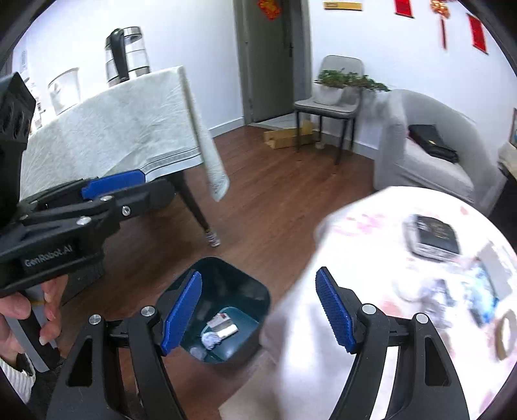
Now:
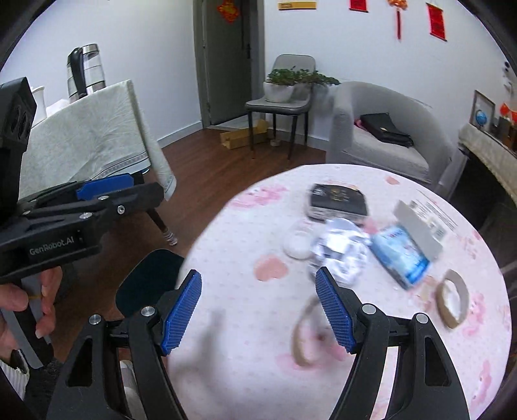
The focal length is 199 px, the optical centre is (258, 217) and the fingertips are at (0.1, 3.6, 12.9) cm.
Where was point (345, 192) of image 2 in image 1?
[442, 227]
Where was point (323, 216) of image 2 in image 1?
[426, 253]
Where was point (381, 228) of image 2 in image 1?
[468, 267]
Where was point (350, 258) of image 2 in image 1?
[460, 305]
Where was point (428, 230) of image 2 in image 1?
[505, 275]
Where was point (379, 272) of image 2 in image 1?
[464, 311]
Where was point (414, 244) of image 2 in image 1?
[490, 285]
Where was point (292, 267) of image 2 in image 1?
[404, 310]
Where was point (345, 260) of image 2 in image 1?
[455, 306]
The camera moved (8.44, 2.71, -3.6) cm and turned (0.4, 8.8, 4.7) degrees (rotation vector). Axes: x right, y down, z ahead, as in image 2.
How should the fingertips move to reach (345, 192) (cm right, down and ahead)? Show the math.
In image 1: (442, 227)
Lens distortion: too large to triangulate
Estimated depth ≈ 22.9 cm
Right of the camera ≈ 10.9 cm
Down from the camera ≈ -3.1 cm
Offset = (right, down, depth) − fingertips = (10.9, -3.1, 22.9) − (0.1, 3.6, 12.9) = (10.8, -6.7, 10.0) cm
Would the fingertips close on that exact spot? no
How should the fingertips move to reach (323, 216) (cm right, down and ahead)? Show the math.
In image 1: (426, 253)
Lens distortion: too large to triangulate
Estimated depth ≈ 21.5 cm
Right of the camera ≈ 7.3 cm
Down from the camera ≈ -0.1 cm
Offset = (right, down, depth) − fingertips = (7.3, -0.1, 21.5) − (0.1, 3.6, 12.9) = (7.2, -3.7, 8.6) cm
Would the fingertips close on that exact spot? no
